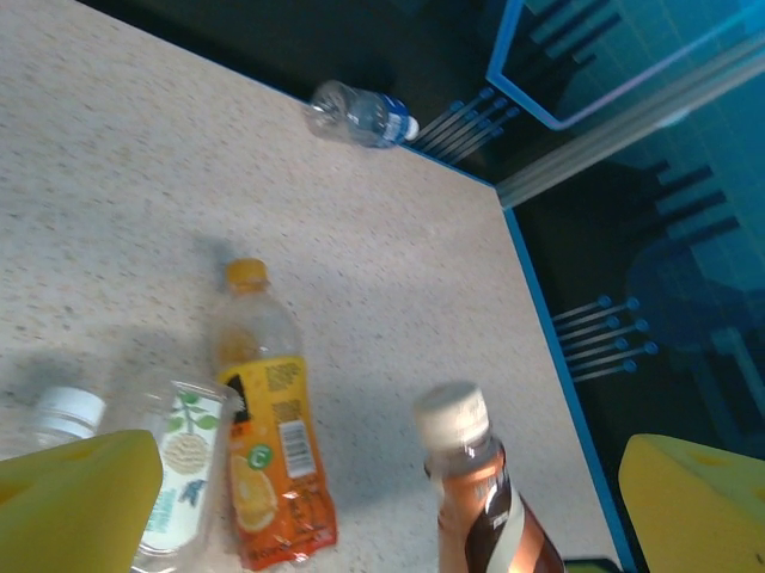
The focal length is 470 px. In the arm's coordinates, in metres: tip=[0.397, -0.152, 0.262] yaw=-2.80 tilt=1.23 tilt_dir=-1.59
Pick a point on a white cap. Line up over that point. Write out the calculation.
White cap: at (452, 414)
Where the gripper would land: (52, 540)
Error right in the image ≈ 0.082 m
Error up in the image ≈ 0.041 m
Image right, in the arm's axes = (cos(yaw), sin(yaw)) = (cos(-2.80), sin(-2.80)) = (-0.942, -0.335)
Image up, in the arm's axes = (-sin(yaw), cos(yaw)) = (0.335, -0.942)
Move = error right × image right + error up × image up = 0.082 × (-0.942, -0.335) + 0.041 × (0.335, -0.942) = (-0.064, -0.066) m
Target = tip + move = (0.397, -0.152) + (-0.064, -0.066) = (0.333, -0.218) m
Distance to move = √((-0.064)² + (-0.066)²) = 0.092 m
Lined up before moving (within 0.02 m)? 0.092 ≥ 0.02, so no
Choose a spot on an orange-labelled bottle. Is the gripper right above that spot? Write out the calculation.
Orange-labelled bottle: at (269, 443)
Where the gripper would land: (52, 540)
Error right in the image ≈ 0.085 m
Error up in the image ≈ 0.058 m
Image right, in the arm's axes = (cos(yaw), sin(yaw)) = (cos(-2.80), sin(-2.80)) = (-0.942, -0.335)
Image up, in the arm's axes = (-sin(yaw), cos(yaw)) = (0.335, -0.942)
Move = error right × image right + error up × image up = 0.085 × (-0.942, -0.335) + 0.058 × (0.335, -0.942) = (-0.061, -0.083) m
Target = tip + move = (0.397, -0.152) + (-0.061, -0.083) = (0.336, -0.235) m
Distance to move = √((-0.061)² + (-0.083)²) = 0.103 m
Lined up (within 0.02 m)? 0.103 ≥ 0.02, so no
